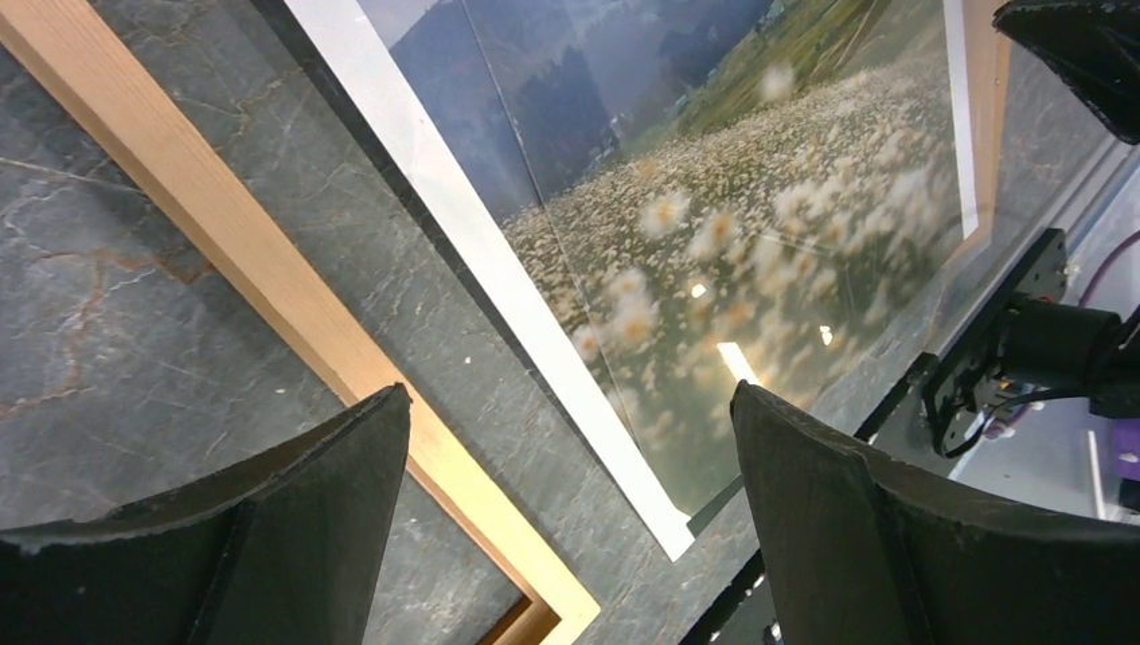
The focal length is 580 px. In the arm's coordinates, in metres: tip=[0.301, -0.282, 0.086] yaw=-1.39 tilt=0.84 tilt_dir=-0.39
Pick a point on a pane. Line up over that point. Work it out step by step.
Pane: at (734, 221)
Where the gripper would land: (464, 339)
Error right in the picture ≈ 0.124 m
Error up in the picture ≈ 0.041 m
Picture right, in the arm's axes = (cos(yaw), sin(yaw)) = (cos(-1.39), sin(-1.39)) = (0.180, -0.984)
Picture up, in the arm's axes = (-sin(yaw), cos(yaw)) = (0.984, 0.180)
Move = error right × picture right + error up × picture up = 0.124 × (0.180, -0.984) + 0.041 × (0.984, 0.180) = (0.063, -0.115) m
New position = tip + move = (0.301, -0.282) + (0.063, -0.115) = (0.364, -0.397) m
Length of the move = √(0.063² + (-0.115)²) = 0.131 m
Already lined up (within 0.02 m)? 0.131 ≥ 0.02, so no
